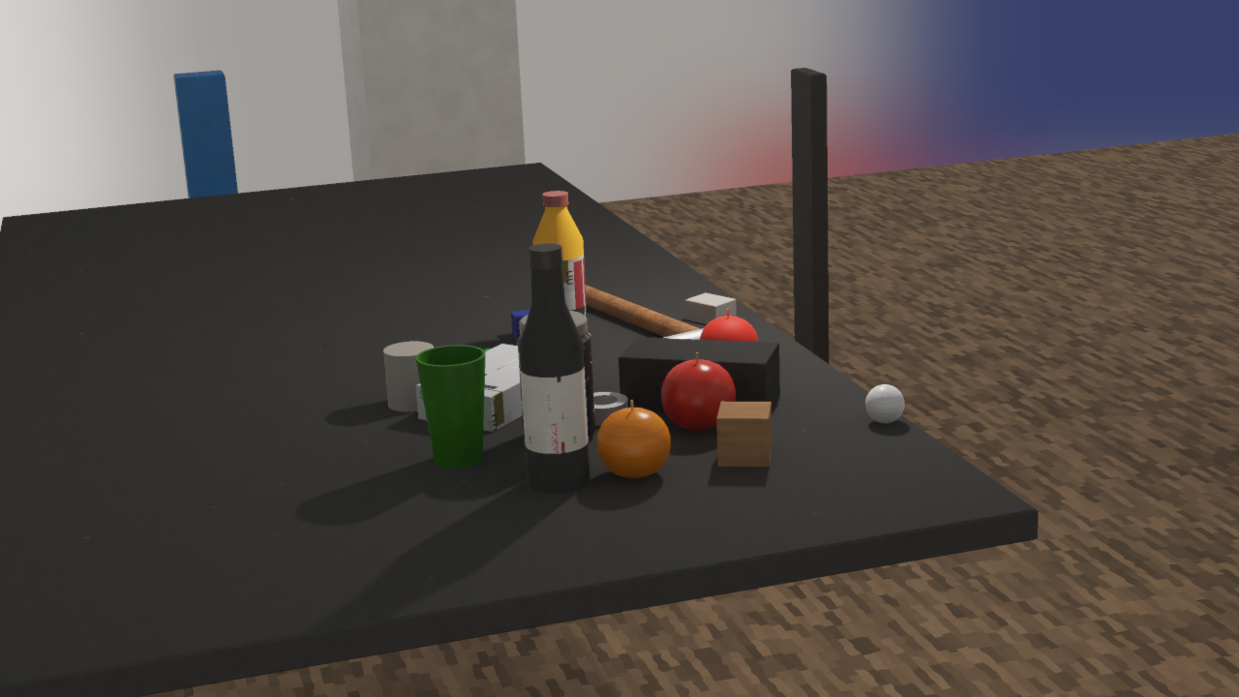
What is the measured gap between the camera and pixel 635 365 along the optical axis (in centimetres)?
182.6

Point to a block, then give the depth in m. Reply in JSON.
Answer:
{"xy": [709, 308], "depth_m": 2.125}

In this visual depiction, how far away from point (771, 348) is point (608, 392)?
0.180 metres

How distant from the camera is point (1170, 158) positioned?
6.904m

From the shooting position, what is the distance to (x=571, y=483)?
163.0cm

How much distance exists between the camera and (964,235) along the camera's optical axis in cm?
584.7

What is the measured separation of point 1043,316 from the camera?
4917 millimetres

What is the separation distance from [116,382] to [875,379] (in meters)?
2.730

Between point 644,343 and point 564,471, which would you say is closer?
point 564,471

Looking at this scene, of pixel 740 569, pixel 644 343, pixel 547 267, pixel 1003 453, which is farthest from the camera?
pixel 1003 453

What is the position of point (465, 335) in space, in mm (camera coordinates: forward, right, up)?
(2137, -191, 16)

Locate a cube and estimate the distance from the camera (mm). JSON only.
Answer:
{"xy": [744, 434], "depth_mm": 1663}

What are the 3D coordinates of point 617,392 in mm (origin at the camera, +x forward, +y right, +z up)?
(1903, -3, -48)

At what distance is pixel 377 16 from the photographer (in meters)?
4.641

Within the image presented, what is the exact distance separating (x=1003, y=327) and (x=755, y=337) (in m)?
3.033

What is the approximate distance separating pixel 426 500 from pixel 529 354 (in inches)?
6.77

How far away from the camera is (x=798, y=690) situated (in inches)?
114.70

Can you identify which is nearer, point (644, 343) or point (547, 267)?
point (547, 267)

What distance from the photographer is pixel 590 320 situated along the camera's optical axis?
2173mm
